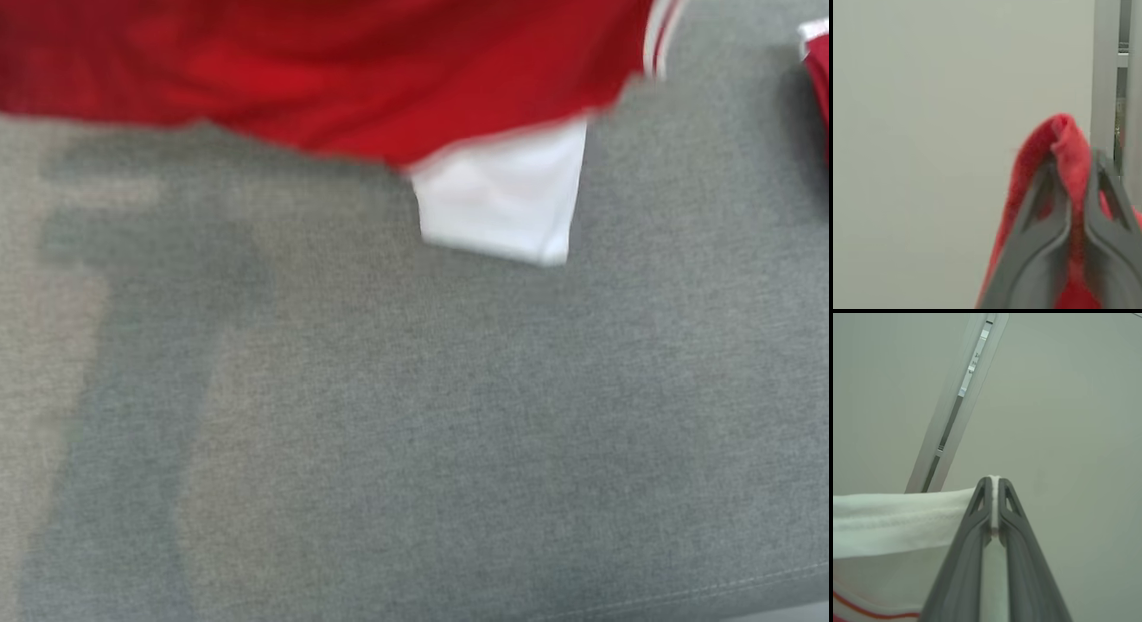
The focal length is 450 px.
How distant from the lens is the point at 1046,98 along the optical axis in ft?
1.600

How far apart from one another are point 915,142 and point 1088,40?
217mm

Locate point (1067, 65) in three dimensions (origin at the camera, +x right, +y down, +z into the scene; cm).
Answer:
(8.9, -9.8, 48.1)

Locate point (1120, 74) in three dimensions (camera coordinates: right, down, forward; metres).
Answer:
(0.155, -0.094, 0.498)

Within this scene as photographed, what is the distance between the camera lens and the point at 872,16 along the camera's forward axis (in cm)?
44.9

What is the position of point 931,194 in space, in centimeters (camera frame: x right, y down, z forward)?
(-5.8, 4.3, 50.1)

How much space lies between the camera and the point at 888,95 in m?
0.469

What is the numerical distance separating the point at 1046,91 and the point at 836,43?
21.6cm

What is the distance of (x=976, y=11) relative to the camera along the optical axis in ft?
1.500

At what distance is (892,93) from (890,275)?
7.98 inches

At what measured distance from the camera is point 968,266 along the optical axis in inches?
20.71

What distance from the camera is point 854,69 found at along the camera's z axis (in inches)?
18.12

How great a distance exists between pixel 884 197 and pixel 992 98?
0.154 meters

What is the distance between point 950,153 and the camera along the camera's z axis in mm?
491

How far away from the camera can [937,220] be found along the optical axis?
50.9cm

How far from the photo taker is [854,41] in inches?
17.85
